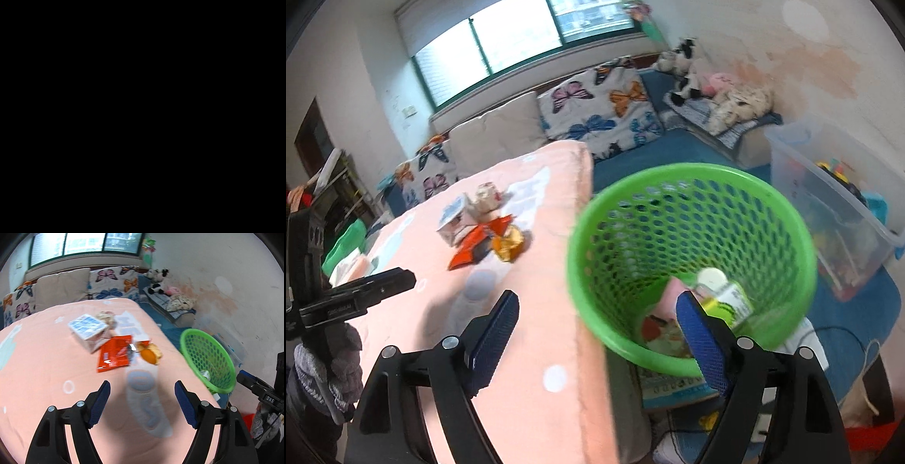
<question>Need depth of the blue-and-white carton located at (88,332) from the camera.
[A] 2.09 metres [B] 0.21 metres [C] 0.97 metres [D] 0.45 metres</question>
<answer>B</answer>
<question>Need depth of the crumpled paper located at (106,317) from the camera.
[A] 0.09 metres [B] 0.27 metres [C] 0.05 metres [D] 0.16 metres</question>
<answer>B</answer>
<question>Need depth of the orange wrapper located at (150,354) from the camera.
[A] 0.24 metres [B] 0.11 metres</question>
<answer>A</answer>
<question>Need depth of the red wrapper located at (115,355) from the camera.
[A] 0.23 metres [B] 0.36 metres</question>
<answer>A</answer>
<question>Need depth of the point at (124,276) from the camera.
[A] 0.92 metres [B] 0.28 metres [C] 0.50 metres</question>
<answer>A</answer>
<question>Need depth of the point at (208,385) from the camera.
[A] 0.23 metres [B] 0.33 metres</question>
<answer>A</answer>
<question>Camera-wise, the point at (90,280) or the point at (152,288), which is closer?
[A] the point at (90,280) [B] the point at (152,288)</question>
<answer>A</answer>
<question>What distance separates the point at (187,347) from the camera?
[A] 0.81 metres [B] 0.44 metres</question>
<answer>B</answer>
